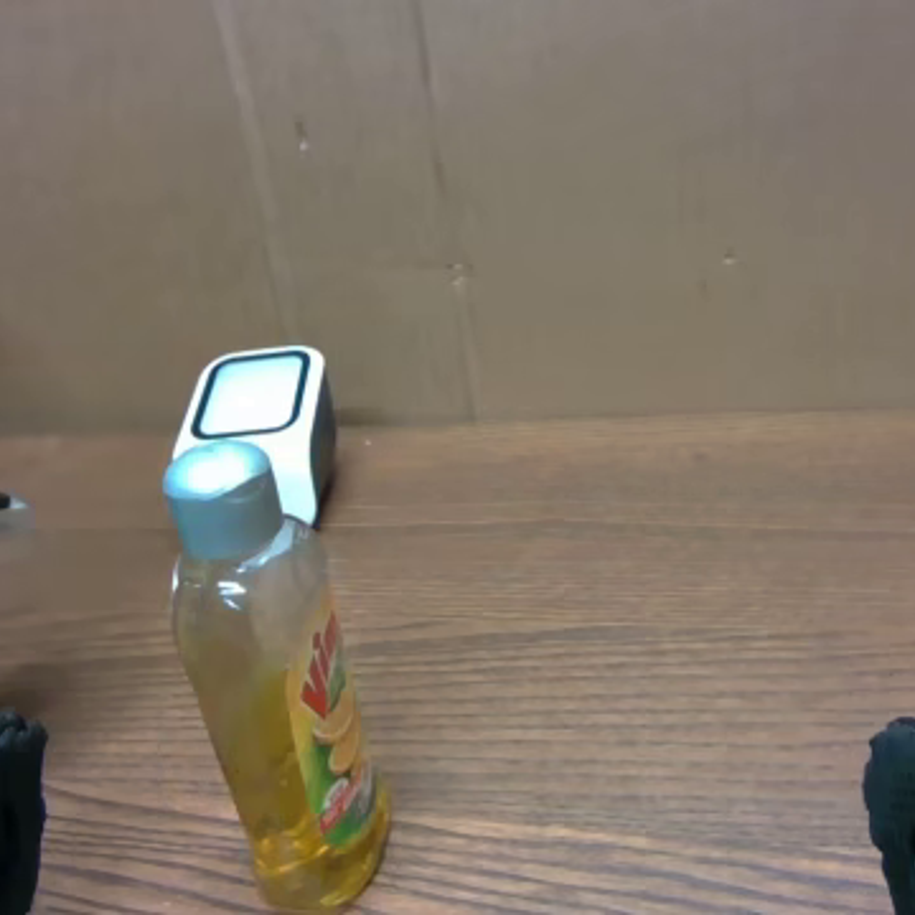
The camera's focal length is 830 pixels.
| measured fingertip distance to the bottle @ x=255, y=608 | 6.3 in. |
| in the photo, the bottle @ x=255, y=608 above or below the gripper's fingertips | Above. |
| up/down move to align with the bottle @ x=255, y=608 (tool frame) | 2.8 in down. |
